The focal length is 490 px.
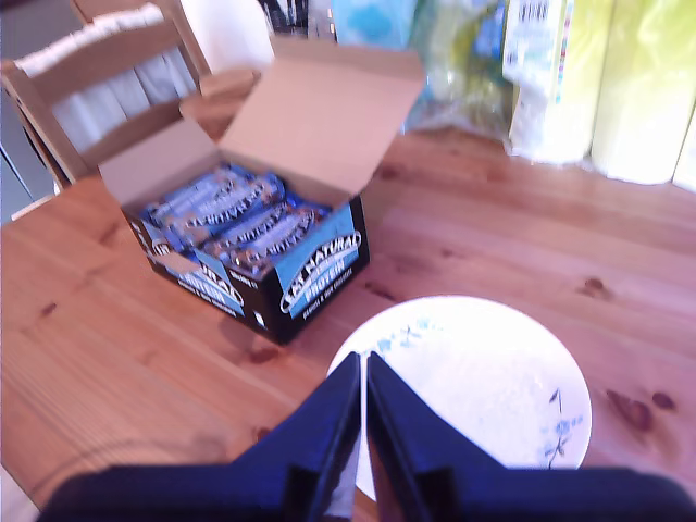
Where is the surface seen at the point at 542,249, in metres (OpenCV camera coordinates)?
(0.196, -0.015, 0.519)

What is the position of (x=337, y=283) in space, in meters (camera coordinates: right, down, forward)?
(-0.018, 0.020, 0.503)

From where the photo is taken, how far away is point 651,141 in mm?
537

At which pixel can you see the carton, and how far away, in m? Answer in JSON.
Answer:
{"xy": [256, 250], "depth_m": 0.491}

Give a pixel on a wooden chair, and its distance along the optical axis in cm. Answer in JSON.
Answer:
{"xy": [100, 63], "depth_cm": 81.8}

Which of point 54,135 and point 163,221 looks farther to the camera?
point 54,135

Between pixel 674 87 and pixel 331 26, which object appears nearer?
pixel 674 87

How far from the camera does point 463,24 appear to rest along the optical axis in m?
0.621

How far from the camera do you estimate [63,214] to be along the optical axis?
2.419 ft

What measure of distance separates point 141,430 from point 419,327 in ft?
0.841

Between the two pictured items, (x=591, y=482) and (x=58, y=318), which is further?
(x=58, y=318)

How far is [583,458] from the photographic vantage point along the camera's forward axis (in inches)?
13.80

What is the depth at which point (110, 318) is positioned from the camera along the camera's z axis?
0.543 meters

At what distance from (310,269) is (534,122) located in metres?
0.340

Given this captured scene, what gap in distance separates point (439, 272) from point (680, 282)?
220 mm

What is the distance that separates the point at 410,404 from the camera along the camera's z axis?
9.9 cm

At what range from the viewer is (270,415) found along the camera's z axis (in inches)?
16.37

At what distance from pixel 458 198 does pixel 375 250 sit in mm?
134

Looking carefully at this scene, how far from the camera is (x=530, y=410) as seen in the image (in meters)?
0.378
